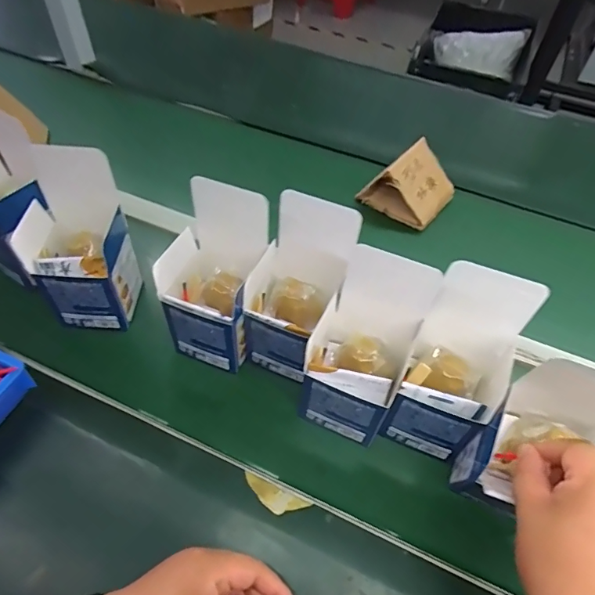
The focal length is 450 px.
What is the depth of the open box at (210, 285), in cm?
47.4
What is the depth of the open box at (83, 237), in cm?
48.5
